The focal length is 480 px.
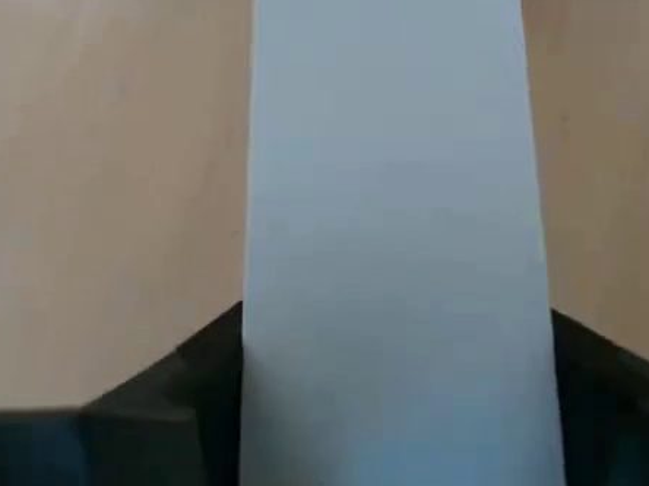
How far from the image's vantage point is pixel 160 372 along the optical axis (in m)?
0.069

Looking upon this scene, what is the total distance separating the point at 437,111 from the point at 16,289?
0.382ft

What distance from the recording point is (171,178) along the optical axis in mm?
127

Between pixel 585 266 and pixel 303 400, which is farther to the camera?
pixel 585 266

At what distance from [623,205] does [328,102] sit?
0.083m

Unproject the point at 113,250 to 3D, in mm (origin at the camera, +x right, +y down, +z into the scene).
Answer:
(-55, 2, 126)

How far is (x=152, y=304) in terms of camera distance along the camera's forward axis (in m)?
0.123

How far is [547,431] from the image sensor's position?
0.233ft

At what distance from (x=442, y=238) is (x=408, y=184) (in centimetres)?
1.0

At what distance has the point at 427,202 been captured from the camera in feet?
0.252

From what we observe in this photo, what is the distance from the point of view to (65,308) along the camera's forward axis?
125 millimetres

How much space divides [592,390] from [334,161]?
5.0cm

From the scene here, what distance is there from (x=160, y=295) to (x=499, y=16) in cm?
9.9

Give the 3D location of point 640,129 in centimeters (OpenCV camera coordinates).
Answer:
(8.0, -2.9, 11.8)

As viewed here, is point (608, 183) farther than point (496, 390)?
Yes

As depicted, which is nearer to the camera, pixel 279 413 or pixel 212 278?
pixel 279 413

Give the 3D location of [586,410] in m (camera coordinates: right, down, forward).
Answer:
(0.035, 0.022, 0.062)

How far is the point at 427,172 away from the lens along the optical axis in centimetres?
7.8

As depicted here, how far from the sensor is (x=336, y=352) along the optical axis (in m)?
0.072

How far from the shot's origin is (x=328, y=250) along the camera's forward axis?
7.6cm

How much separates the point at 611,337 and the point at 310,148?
0.283 ft
